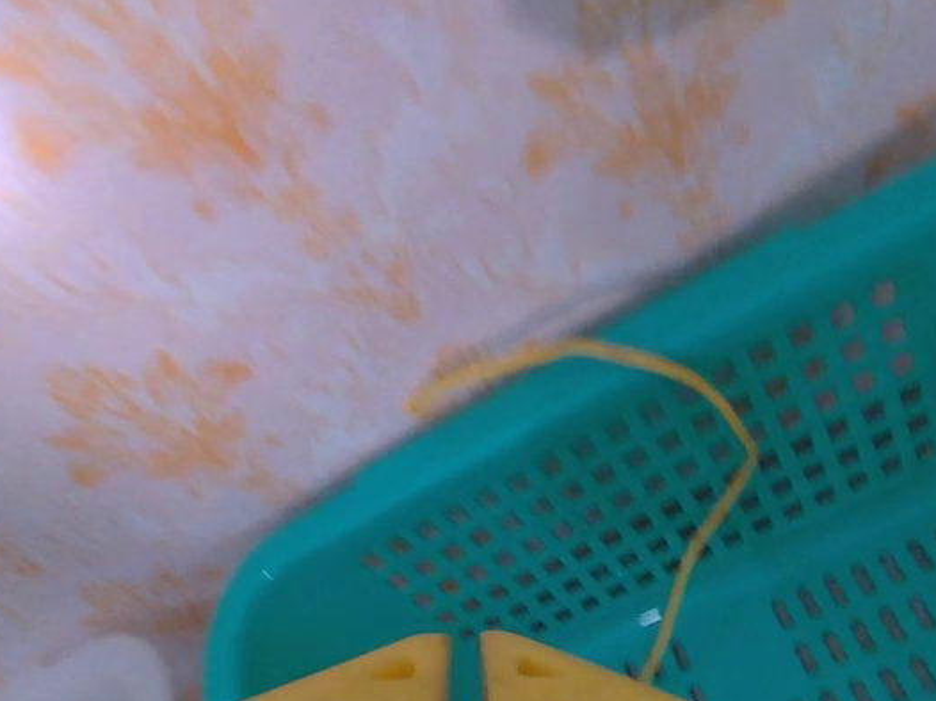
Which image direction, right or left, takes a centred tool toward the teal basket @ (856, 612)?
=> right
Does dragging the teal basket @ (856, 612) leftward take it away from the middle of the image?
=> no
